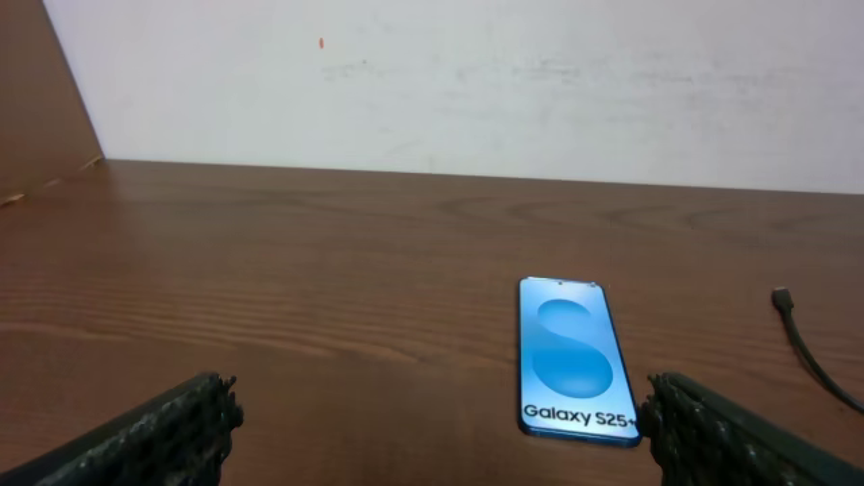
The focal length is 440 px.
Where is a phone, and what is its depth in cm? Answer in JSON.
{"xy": [577, 405], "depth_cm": 27.8}
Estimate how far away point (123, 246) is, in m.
0.445
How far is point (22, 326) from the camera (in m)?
0.342
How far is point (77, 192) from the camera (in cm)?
55.2
